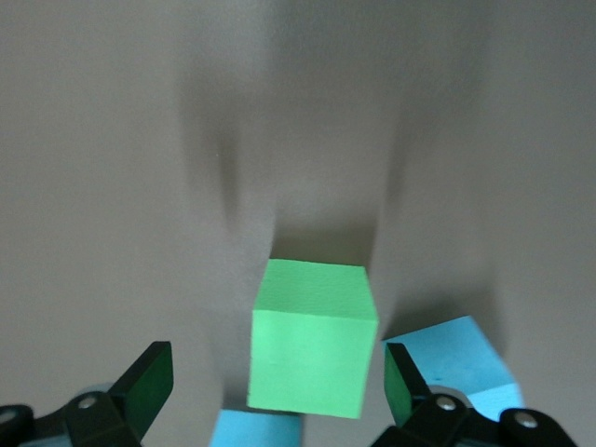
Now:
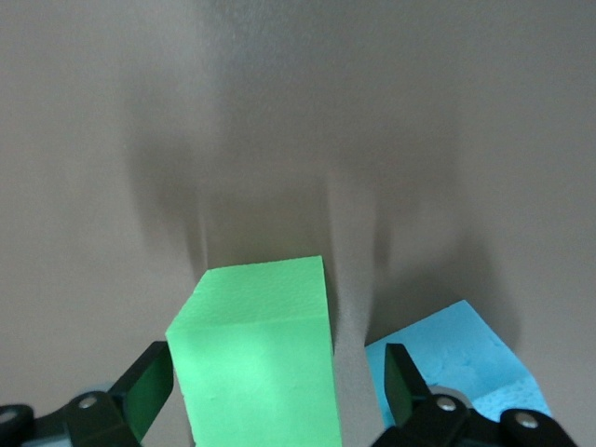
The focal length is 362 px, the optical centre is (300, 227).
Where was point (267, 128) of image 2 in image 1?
[343, 157]
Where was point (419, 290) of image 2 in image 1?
[435, 305]
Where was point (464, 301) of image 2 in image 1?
[469, 316]
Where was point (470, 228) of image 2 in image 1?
[487, 264]
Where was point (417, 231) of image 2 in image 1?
[445, 259]
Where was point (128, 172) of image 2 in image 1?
[220, 171]
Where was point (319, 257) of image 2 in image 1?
[363, 268]
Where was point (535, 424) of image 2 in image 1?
on the gripper
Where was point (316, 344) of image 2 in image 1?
[362, 338]
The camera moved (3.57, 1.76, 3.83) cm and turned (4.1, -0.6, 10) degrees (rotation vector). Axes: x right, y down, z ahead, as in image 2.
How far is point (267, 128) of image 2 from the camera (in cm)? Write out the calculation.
Match in image 1: (343, 157)
Lens distortion: small
Without the rotation = (343, 157) rotated by (-4.1, 0.6, -10) degrees = (336, 177)
Disparity in x = 336 - 267 = 69 px
Pixels from centre = 336 - 300 = 36 px
Depth = (focal length * move right - pixels from centre * move ahead) / disparity = (362 * 3.57 - 36 * 3.83) / 69 = (1292.34 - 137.88) / 69 = 1154.46 / 69 = 16.7 cm
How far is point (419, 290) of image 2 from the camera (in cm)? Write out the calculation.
Match in image 1: (435, 305)
Lens distortion: small
Without the rotation = (435, 305) rotated by (-4.1, 0.6, -10) degrees = (456, 307)
Disparity in x = 456 - 419 = 37 px
Pixels from centre = 456 - 300 = 156 px
Depth = (focal length * move right - pixels from centre * move ahead) / disparity = (362 * 3.57 - 156 * 3.83) / 37 = (1292.34 - 597.48) / 37 = 694.86 / 37 = 18.8 cm
